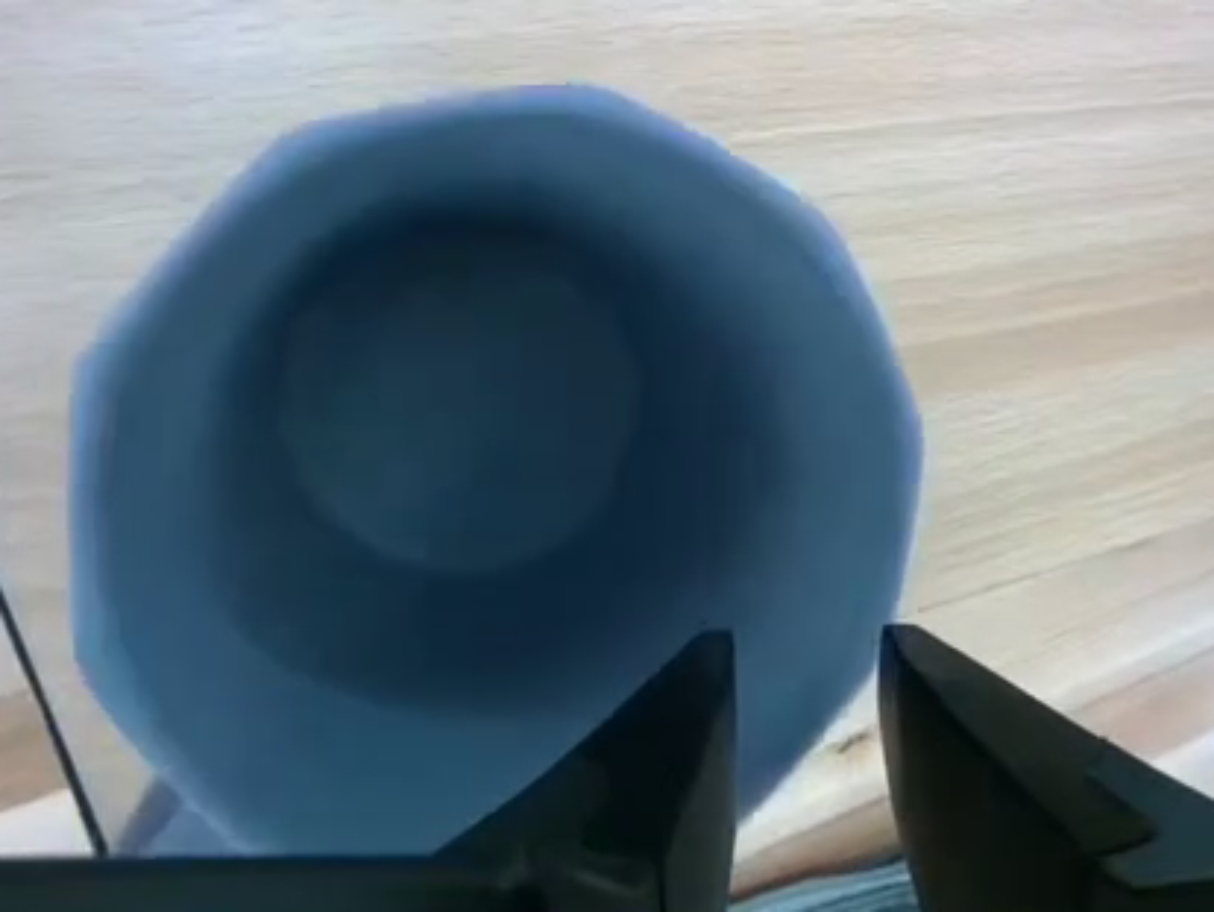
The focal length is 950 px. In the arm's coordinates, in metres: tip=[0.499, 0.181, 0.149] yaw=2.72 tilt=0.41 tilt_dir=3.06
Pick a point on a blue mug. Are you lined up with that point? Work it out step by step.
Blue mug: at (488, 467)
Spot straight below the gripper: (636, 539)
Error right in the image ~ -0.022 m
Error up in the image ~ 0.011 m
Image right, in the arm's axes = (cos(yaw), sin(yaw)) = (cos(2.72), sin(2.72)) = (-0.912, 0.409)
Image up, in the arm's axes = (-sin(yaw), cos(yaw)) = (-0.409, -0.912)
Move = error right * image right + error up * image up = -0.022 * (-0.912, 0.409) + 0.011 * (-0.409, -0.912) = (0.016, -0.019) m
Goal = tip + move = (0.499, 0.181) + (0.016, -0.019) = (0.515, 0.162) m
Length of the move = sqrt(0.016**2 + (-0.019)**2) = 0.025 m
Lined up (within 0.02 m)? 0.025 >= 0.02, so no
